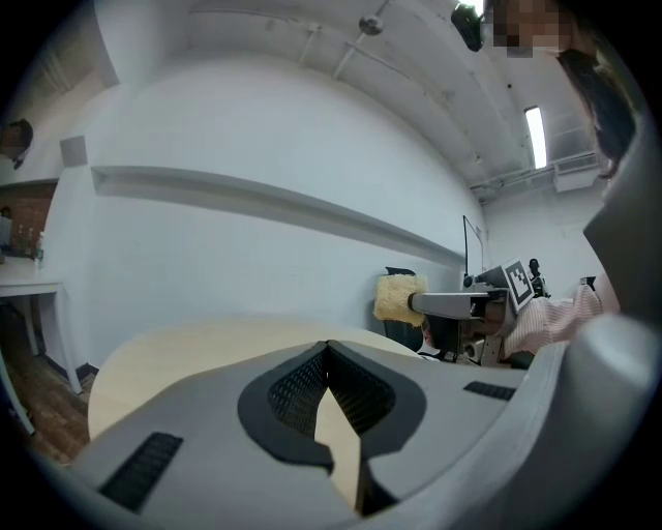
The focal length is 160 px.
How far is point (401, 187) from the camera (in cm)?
119.3
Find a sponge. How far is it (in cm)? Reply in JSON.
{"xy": [400, 297], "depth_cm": 19.1}
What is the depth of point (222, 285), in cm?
72.3
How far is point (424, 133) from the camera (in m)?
1.499
